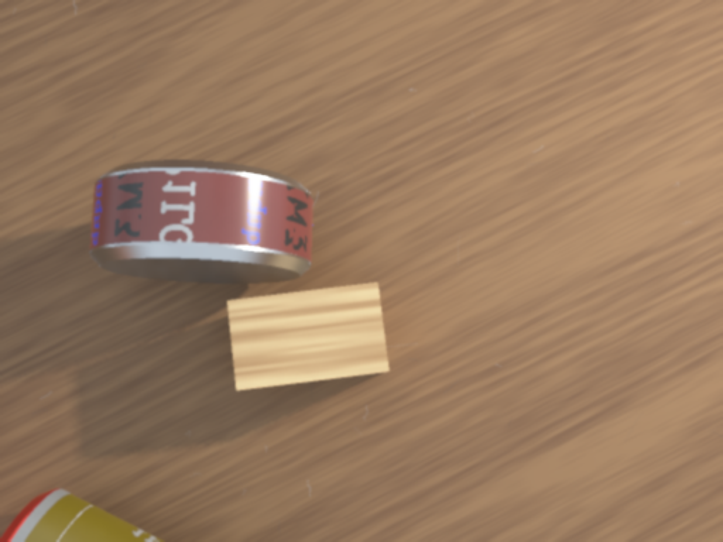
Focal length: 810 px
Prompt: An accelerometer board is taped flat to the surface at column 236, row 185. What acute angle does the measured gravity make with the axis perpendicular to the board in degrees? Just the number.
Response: 25

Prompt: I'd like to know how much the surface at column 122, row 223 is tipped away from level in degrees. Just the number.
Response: 32

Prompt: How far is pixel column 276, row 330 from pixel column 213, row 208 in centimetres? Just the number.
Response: 6

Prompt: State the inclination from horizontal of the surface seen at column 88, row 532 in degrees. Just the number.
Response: 56

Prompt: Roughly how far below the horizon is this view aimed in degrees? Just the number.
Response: 83

